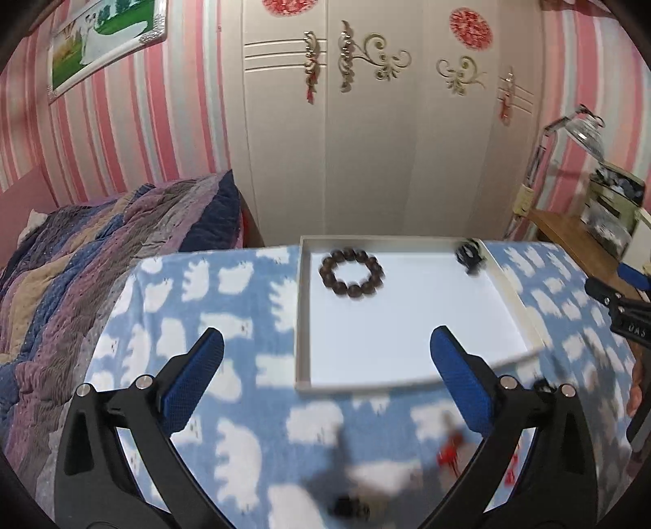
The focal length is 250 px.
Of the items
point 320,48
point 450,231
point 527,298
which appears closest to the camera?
point 527,298

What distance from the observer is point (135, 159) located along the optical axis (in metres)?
1.32

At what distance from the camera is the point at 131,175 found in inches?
54.83

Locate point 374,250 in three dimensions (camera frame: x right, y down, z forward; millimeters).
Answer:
(80, -15, 405)

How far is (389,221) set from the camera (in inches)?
47.26

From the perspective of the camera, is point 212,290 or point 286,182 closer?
point 212,290

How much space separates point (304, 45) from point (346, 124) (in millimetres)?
366

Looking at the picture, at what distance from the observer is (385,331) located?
0.30 meters

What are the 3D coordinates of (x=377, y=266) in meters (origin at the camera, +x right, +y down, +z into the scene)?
(0.076, 0.010, 0.362)

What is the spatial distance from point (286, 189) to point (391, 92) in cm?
60.5

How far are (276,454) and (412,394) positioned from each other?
0.16m

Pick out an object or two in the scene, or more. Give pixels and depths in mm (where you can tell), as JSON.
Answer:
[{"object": "white tray", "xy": [302, 326]}, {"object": "blue cloud-print cloth", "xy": [227, 293], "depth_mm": 335}, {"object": "bed", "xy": [81, 260]}, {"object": "brown bead bracelet", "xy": [350, 272]}]

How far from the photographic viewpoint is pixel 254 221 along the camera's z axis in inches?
44.54

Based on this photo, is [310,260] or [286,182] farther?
[286,182]

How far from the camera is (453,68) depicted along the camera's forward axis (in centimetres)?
72.2

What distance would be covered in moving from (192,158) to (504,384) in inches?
71.27

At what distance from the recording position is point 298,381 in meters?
0.22

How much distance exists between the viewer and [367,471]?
6.80 inches
